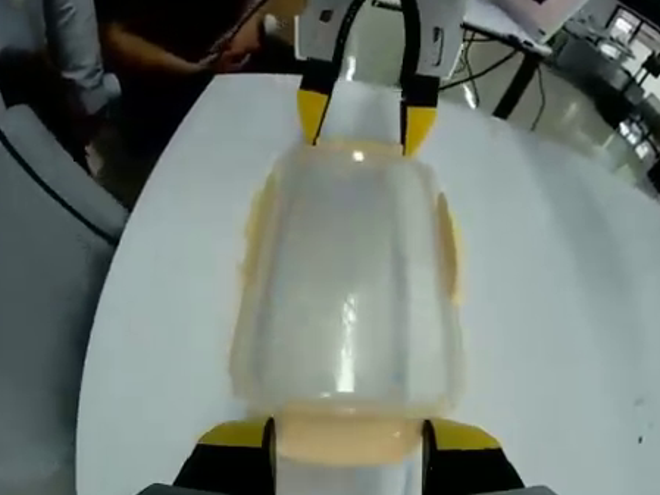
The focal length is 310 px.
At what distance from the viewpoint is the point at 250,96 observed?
0.379 metres

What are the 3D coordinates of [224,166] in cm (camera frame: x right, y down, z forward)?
(-10.9, -8.6, 30.4)

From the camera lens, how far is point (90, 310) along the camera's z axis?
220 millimetres

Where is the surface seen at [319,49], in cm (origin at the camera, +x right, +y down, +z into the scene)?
(-0.8, -12.5, 16.7)

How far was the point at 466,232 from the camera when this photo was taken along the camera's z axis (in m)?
0.289

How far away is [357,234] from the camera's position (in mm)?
185

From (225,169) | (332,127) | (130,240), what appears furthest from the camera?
(332,127)

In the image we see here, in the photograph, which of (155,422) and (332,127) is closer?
(155,422)

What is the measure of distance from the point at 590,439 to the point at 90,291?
0.506m

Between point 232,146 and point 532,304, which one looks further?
point 232,146

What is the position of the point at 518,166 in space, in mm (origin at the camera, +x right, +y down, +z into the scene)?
(258, -120, 368)

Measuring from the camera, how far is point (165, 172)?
0.297 m

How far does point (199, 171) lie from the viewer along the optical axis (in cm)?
29.9

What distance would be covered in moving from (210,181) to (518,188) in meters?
0.359

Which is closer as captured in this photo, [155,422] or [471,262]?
[155,422]

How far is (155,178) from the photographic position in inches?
11.50

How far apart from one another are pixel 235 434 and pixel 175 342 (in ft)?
0.490

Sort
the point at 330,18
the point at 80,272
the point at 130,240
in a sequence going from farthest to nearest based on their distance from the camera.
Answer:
the point at 130,240, the point at 80,272, the point at 330,18

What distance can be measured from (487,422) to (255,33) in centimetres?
98.4

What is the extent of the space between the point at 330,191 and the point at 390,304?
8.3 cm

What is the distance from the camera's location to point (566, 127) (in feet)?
7.218

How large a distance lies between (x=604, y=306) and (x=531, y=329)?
0.151m

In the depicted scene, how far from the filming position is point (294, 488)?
0.533ft
